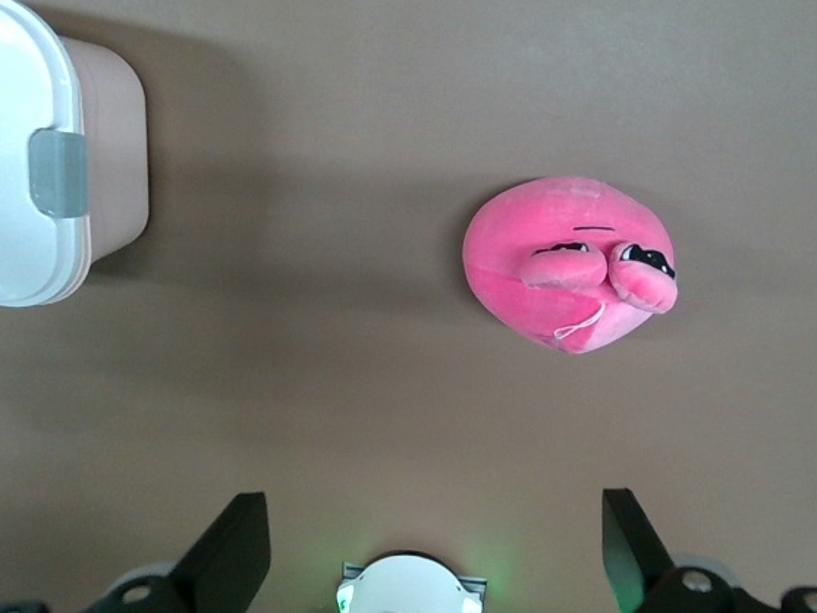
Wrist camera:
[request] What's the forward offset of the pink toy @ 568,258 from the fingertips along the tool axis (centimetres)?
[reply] 23.9 centimetres
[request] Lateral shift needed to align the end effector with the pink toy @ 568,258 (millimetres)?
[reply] right by 79 millimetres
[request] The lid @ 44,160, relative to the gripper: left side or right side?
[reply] left
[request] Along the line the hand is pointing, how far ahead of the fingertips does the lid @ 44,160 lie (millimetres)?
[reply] 276 millimetres
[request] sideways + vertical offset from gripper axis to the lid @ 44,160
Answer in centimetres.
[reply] left by 30.7 centimetres, up by 12.9 centimetres
